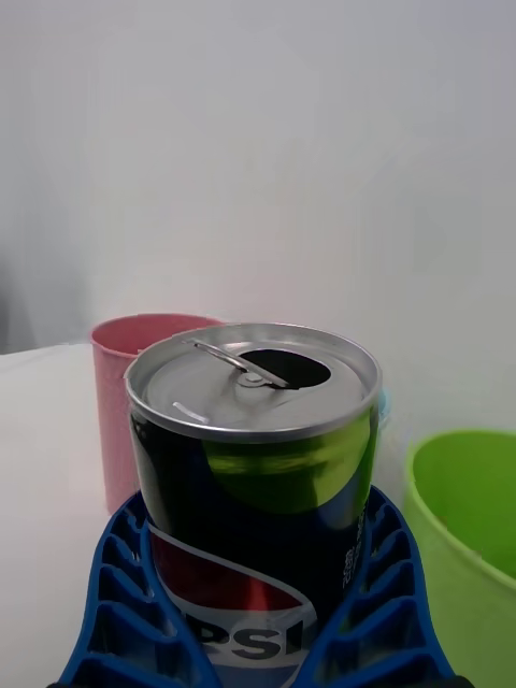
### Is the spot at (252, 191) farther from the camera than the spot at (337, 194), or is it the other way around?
The spot at (252, 191).

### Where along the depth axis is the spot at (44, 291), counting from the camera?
1.222 meters.

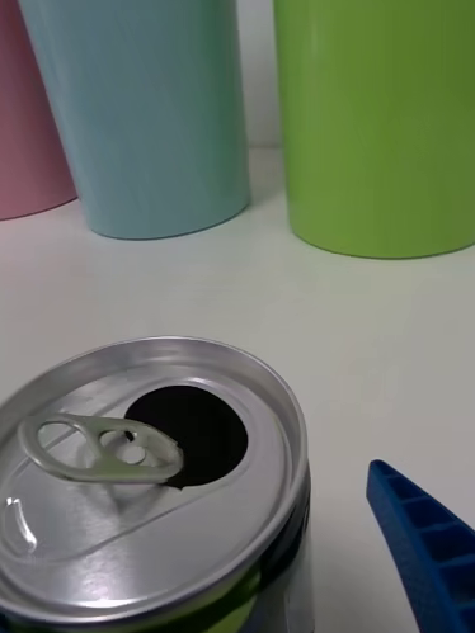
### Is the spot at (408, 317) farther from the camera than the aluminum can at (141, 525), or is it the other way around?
The spot at (408, 317).

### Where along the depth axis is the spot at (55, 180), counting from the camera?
0.475 meters.

